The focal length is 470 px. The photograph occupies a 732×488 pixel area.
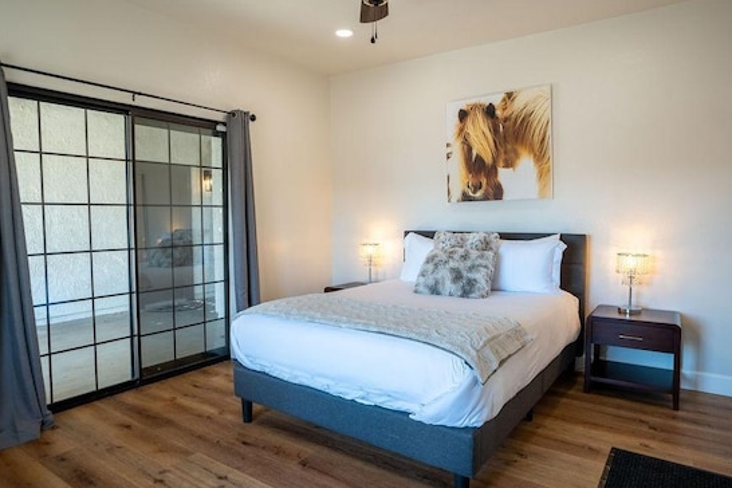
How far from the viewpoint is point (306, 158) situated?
498cm

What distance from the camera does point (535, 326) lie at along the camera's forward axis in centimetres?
276

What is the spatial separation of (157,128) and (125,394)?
6.67ft

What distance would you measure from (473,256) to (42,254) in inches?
118

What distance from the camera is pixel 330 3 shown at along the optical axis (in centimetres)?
335

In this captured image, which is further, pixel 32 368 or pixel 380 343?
pixel 32 368

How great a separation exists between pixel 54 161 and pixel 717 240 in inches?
181

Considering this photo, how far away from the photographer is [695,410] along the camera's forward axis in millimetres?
3097

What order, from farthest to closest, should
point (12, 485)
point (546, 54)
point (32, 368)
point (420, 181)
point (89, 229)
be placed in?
point (420, 181) > point (546, 54) > point (89, 229) > point (32, 368) > point (12, 485)

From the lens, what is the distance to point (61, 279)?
125 inches

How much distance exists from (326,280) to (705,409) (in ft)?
11.6

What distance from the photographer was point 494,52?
4.15 metres

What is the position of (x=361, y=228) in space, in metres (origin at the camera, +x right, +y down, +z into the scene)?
(-0.05, -0.17, 5.10)

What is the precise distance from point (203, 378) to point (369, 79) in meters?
3.32

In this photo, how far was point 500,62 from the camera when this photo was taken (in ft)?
13.5

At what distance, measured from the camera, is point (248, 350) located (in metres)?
2.85

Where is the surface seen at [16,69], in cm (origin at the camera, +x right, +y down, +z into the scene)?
(-211, -106, 281)

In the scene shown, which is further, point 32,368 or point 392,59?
point 392,59

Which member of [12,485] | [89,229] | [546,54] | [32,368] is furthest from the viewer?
[546,54]

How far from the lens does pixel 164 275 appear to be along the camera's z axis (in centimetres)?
376

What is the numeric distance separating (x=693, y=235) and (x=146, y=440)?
3.91 m

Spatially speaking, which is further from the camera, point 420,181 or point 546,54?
point 420,181

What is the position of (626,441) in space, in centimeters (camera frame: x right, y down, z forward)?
(148, 112, 268)
